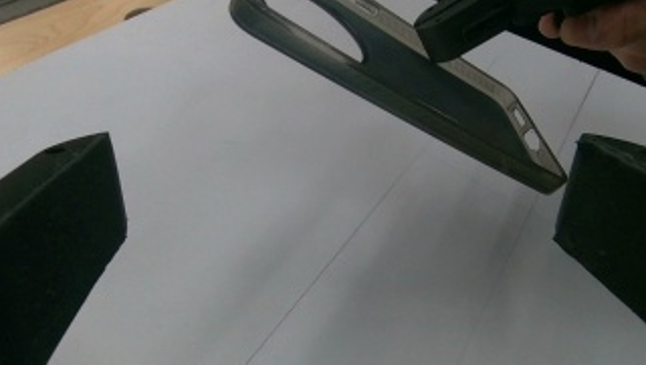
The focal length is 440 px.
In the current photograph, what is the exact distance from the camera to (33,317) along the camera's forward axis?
6.3 cm

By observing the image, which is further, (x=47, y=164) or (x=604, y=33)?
(x=604, y=33)

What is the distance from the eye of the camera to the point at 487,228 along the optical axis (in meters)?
0.309

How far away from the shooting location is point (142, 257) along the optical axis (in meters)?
0.257

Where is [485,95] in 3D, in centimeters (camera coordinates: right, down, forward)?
(8.7, -4.7, 23.7)

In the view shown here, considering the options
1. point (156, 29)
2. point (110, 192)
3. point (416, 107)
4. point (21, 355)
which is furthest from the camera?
point (156, 29)

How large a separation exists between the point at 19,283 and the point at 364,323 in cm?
21.3

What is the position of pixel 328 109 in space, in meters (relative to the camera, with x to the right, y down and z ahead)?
(0.004, -0.061, 0.367)

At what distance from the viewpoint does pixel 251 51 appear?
0.406 m

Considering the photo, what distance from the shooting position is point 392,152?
1.132 feet

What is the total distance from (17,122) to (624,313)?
1.431ft

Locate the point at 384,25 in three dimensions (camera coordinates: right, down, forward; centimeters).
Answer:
(3.0, -7.8, 21.7)

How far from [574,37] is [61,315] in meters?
0.231

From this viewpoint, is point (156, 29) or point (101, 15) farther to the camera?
point (101, 15)

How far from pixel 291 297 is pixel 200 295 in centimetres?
5.2

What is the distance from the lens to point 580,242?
8.5 centimetres

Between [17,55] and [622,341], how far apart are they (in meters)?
0.522

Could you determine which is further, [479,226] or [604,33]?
[479,226]

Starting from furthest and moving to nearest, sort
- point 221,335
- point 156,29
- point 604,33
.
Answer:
point 156,29
point 221,335
point 604,33

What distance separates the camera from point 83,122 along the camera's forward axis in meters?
0.320

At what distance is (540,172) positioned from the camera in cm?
19.5

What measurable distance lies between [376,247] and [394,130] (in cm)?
11.7

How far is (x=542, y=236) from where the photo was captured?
0.312m
